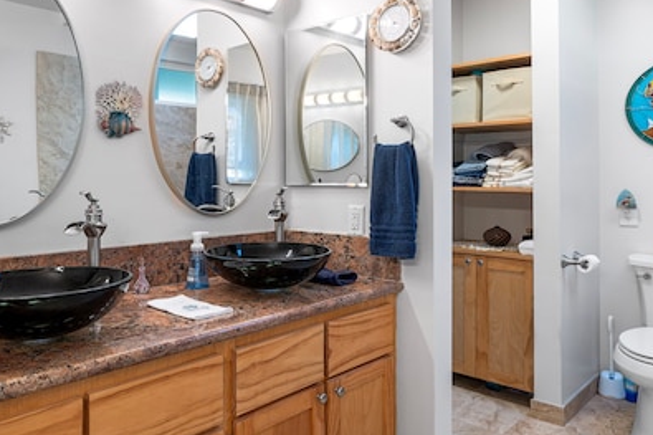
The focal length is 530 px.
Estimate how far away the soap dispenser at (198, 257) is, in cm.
198.6
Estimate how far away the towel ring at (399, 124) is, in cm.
209.1
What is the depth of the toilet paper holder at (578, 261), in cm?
282.2
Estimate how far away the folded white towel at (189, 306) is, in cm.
164.3
